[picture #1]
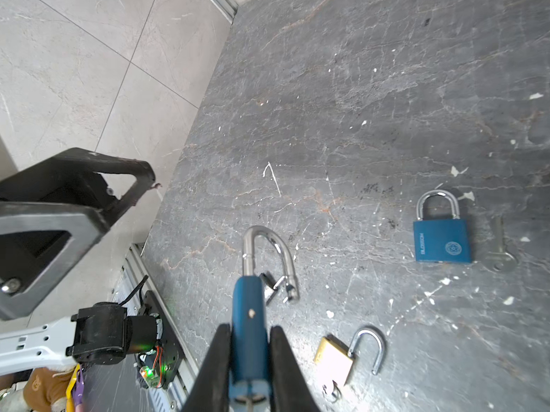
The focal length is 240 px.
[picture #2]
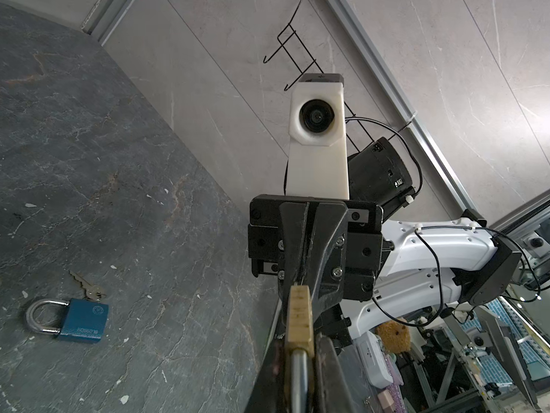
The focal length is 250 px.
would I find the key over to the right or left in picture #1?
Right

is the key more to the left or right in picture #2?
Left

